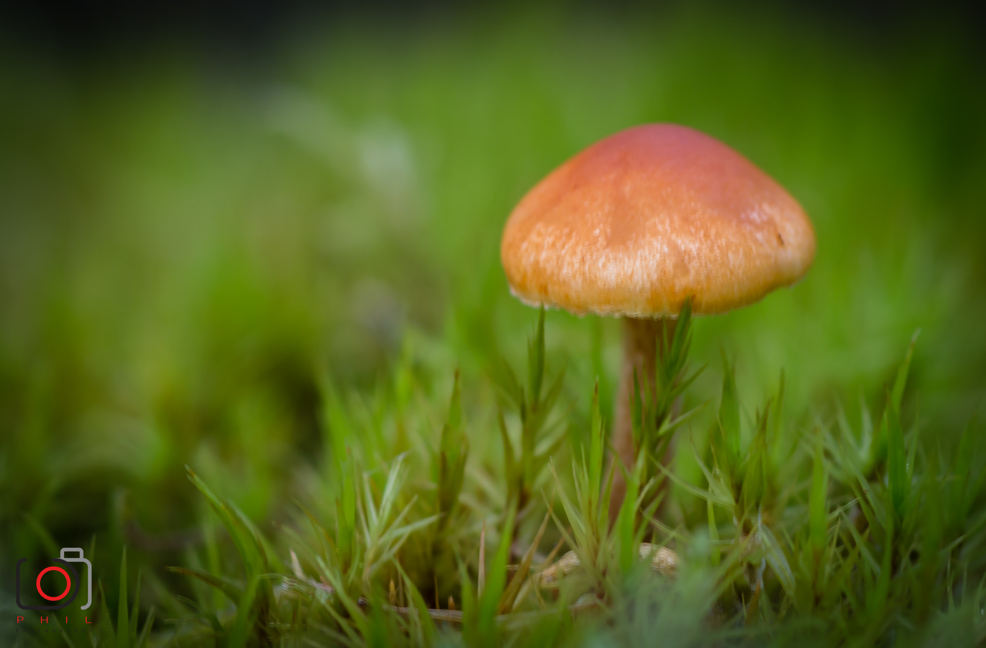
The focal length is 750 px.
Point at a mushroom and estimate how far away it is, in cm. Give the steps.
Pixel: (654, 243)
Edges: (512, 284), (796, 201)
Apparent size = √((796 − 512)² + (284 − 201)²) = 296 px
Real size ≈ 2.6 cm
Distance from the camera = focal length × real size / apparent size = 750 × 2.6 / 296 = 6.6 cm
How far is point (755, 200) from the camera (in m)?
0.07
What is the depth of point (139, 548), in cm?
8.4
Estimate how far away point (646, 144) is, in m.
0.07
